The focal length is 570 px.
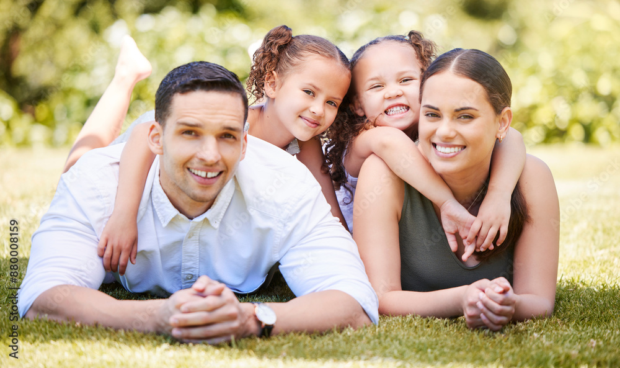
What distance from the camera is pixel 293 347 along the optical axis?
7.03 ft

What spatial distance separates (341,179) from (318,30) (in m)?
5.76

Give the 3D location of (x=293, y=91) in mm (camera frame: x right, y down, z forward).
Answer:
(-105, -590, 3611)

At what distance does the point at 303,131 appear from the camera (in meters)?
3.62

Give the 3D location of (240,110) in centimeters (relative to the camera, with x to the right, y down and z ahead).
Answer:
(-31, -33, 253)

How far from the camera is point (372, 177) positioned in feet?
9.88

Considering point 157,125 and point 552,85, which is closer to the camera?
point 157,125

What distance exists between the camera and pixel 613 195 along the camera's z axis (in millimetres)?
5941

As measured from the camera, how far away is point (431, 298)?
8.64ft

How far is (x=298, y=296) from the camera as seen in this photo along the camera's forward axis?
8.48 ft

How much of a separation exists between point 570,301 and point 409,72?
5.48 ft

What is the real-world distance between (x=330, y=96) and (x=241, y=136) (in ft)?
3.99

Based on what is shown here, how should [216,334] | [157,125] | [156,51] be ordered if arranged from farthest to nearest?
1. [156,51]
2. [157,125]
3. [216,334]

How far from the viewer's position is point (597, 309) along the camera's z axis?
9.13ft

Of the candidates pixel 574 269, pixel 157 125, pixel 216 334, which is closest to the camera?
pixel 216 334

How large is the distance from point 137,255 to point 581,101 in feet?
27.7

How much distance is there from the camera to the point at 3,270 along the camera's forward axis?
3240 mm

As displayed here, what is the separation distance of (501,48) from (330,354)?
14093mm

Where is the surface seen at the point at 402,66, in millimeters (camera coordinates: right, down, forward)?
(594, -756, 3650)

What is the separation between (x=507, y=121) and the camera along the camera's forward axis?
9.29 ft

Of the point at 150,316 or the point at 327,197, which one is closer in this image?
the point at 150,316

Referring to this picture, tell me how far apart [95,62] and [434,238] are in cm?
760

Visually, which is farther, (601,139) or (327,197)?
(601,139)
